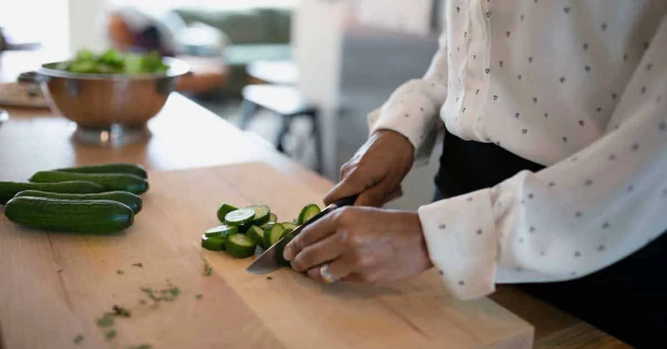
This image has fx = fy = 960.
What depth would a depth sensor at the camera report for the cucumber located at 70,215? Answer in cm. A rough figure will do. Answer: ~120 centimeters.
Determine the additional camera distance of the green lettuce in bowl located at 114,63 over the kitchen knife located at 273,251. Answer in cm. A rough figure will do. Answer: ~54 centimeters.
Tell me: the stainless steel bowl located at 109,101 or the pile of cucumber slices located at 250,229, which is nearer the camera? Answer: The pile of cucumber slices.
